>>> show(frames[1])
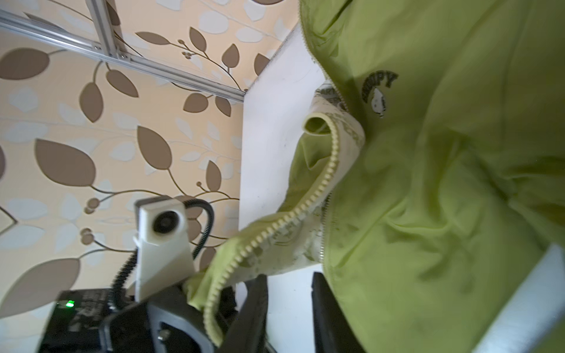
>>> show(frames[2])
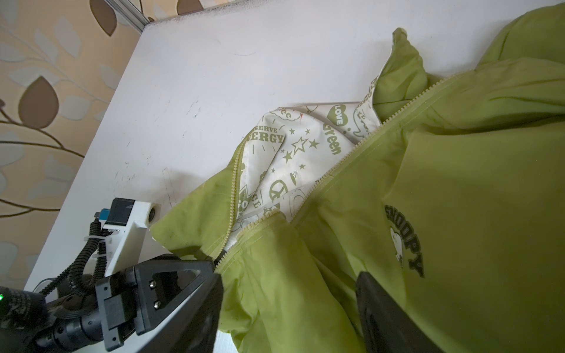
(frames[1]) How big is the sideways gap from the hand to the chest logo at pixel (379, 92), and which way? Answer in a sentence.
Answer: The left-right offset of the chest logo at pixel (379, 92) with respect to the end effector is 9.0 cm to the right.
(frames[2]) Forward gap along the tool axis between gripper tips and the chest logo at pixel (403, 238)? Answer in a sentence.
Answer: Along where the gripper points, the separation between its tips and the chest logo at pixel (403, 238) is 4.8 cm.
